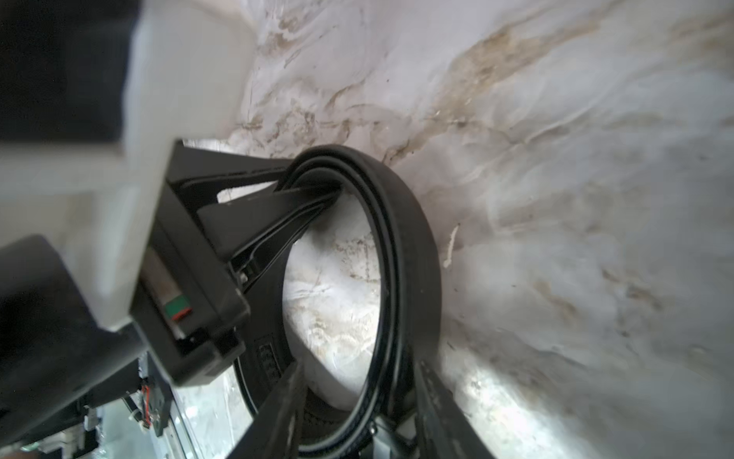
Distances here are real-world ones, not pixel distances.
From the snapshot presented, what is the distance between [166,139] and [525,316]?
0.396 ft

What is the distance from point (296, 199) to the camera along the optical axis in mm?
117

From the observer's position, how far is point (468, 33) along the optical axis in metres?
0.115

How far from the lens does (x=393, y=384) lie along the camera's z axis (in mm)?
94

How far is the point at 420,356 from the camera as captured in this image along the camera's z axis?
0.100 metres

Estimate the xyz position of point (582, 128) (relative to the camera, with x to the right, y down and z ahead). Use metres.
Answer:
(0.074, -0.032, 0.092)

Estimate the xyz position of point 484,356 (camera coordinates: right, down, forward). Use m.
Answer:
(0.049, 0.049, 0.111)

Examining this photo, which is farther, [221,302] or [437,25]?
[437,25]

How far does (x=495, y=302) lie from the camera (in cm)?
10.8

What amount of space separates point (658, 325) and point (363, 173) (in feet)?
0.349

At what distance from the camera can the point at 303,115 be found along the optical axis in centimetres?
18.4

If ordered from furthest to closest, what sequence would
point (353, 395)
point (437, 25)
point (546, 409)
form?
point (353, 395) → point (437, 25) → point (546, 409)

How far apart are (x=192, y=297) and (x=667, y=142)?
5.85 inches

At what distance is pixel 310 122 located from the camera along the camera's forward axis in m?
0.179

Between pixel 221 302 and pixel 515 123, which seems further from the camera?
pixel 515 123

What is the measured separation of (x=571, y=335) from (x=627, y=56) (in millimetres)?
87

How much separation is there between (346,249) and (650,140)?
129 mm

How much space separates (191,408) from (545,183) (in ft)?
1.333

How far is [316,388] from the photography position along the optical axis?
17.3 cm

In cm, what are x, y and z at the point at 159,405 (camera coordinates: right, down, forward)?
(-29.7, 23.3, 36.4)

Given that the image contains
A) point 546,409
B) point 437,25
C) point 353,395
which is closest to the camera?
point 546,409

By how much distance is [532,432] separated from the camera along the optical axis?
0.100 metres

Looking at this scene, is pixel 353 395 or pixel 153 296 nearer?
pixel 153 296
